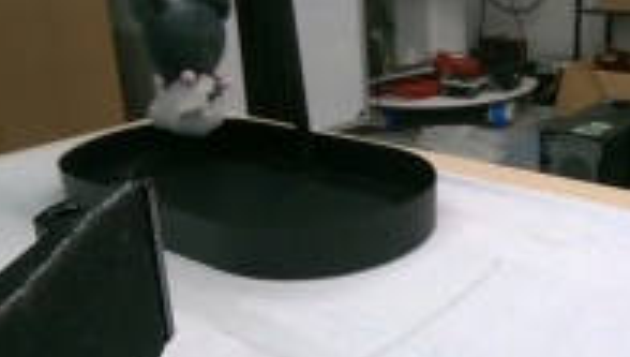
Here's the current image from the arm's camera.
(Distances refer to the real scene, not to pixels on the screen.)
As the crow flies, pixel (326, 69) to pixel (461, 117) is 90 centimeters.
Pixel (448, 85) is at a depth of 306 centimeters.
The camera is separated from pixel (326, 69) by 238 centimeters.
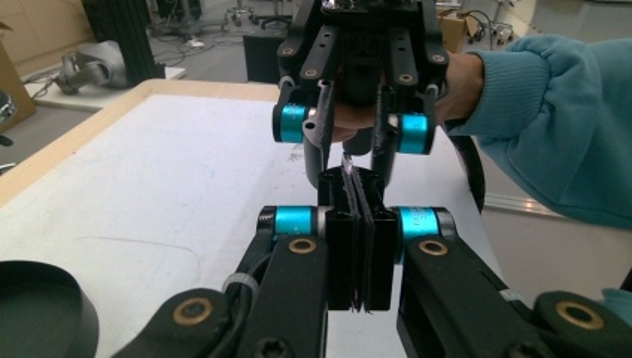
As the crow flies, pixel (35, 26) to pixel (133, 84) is 183 centimeters.
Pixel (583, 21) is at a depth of 301 centimeters.
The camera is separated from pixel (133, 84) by 132 centimeters.
